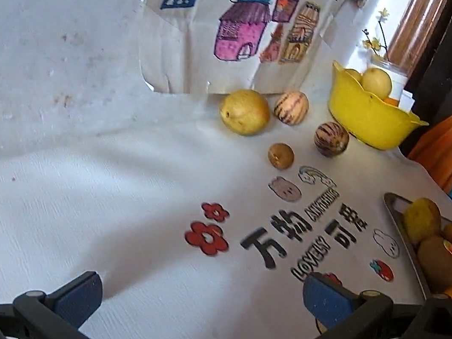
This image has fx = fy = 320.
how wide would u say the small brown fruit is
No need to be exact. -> 28 mm
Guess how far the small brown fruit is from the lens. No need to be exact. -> 318 mm
